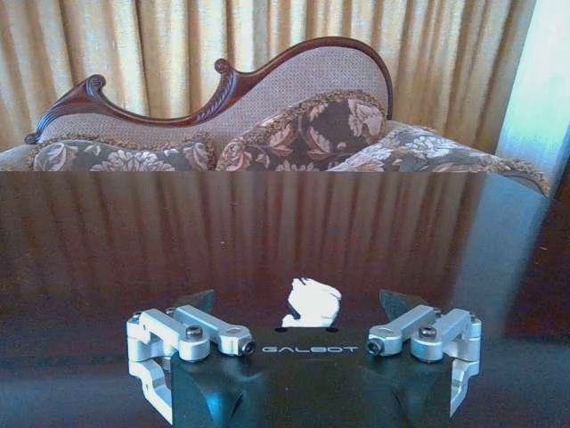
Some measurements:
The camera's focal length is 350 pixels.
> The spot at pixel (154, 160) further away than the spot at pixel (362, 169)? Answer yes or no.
Yes.
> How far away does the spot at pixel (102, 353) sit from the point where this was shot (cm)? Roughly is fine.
21 cm.
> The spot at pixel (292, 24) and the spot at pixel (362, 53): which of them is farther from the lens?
The spot at pixel (292, 24).
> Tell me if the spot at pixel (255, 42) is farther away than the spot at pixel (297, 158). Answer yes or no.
Yes.
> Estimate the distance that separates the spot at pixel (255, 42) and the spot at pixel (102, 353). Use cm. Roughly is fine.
205 cm.
